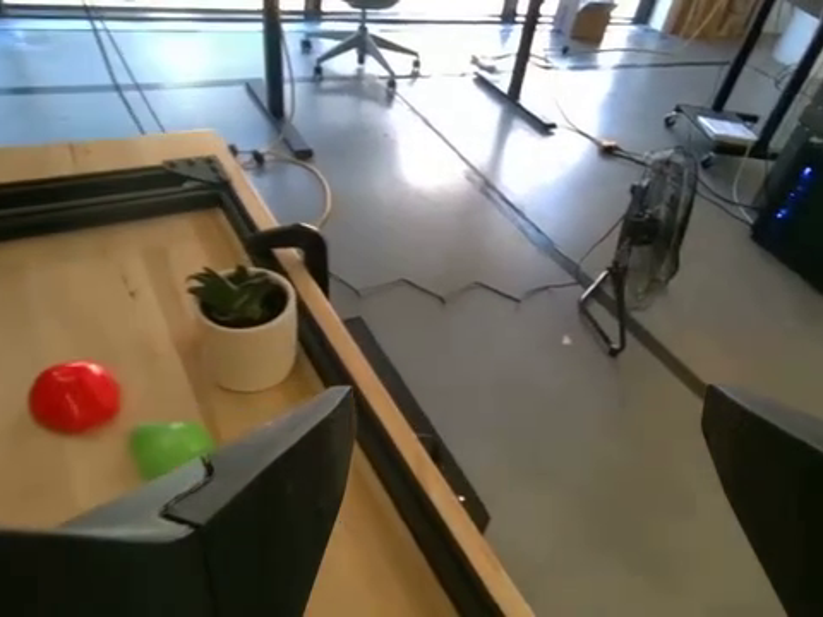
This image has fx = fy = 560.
Best lateral move for the gripper to line up with the small potted plant at 246,300: left.
In image coordinates, the gripper lies on the following side of the white plant pot at 249,353: right.
